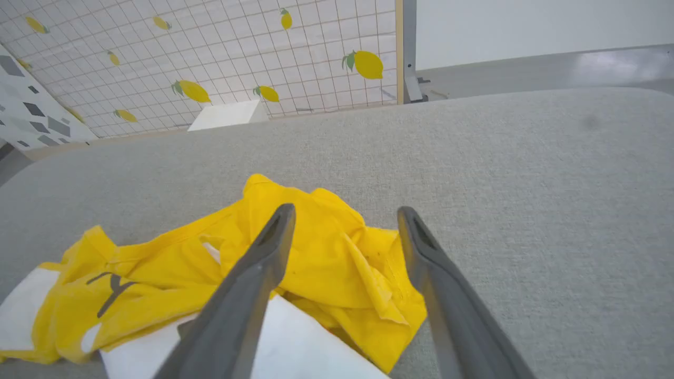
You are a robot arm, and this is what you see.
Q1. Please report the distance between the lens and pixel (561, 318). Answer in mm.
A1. Close to 150mm.

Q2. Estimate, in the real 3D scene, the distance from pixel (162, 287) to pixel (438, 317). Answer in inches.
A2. My estimate is 7.1in.

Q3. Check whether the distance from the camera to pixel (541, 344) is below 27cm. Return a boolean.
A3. True

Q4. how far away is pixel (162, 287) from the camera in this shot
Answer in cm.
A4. It's 17.2cm away.

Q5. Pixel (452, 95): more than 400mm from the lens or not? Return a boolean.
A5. True

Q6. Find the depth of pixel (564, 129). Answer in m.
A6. Close to 0.255m.

